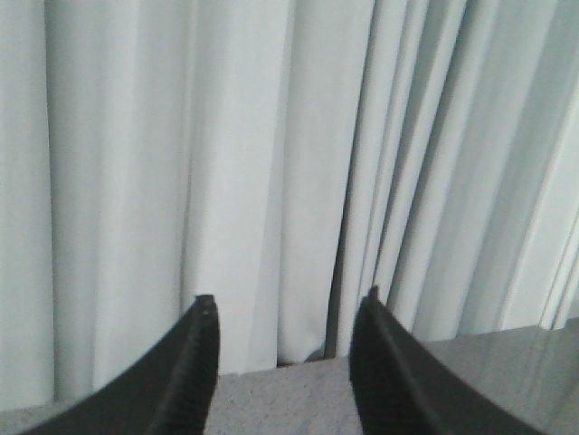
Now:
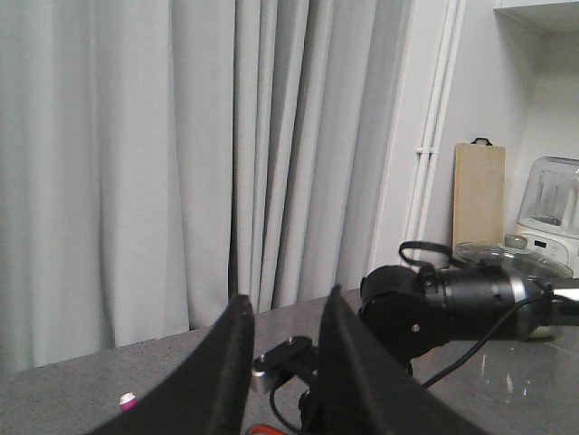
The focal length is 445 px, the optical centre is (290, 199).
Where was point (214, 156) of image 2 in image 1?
[329, 150]
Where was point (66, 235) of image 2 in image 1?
[141, 236]
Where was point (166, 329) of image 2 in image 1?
[249, 361]
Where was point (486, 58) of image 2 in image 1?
out of view
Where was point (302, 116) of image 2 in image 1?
[446, 106]
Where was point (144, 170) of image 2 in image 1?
[242, 163]
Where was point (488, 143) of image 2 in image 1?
out of view
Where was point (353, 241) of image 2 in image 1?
[489, 272]
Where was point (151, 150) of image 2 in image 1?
[253, 138]
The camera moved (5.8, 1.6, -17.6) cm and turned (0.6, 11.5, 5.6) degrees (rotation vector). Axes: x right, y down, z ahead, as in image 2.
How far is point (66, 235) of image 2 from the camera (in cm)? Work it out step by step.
Match in image 1: (141, 236)
Lens distortion: small
Without the rotation = (141, 236) rotated by (-0.6, -11.5, -5.6) degrees = (38, 265)
Parallax in y = 265 - 235 = 30 px
Pixels from centre = 265 - 199 = 66 px
Depth = (focal length * move down - pixels from centre * move ahead) / parallax = (445 * 1.6 - 66 * (-17.6)) / 30 = (712 - (-1161.6)) / 30 = 1873.6 / 30 = 62.5 cm
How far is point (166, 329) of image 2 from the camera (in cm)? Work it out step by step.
Match in image 1: (249, 361)
Lens distortion: small
Without the rotation = (249, 361) rotated by (-0.6, -11.5, -5.6) degrees = (173, 380)
Parallax in y = 380 - 329 = 51 px
Pixels from centre = 380 - 199 = 181 px
Depth = (focal length * move down - pixels from centre * move ahead) / parallax = (445 * 1.6 - 181 * (-17.6)) / 51 = (712 - (-3185.6)) / 51 = 3897.6 / 51 = 76.4 cm
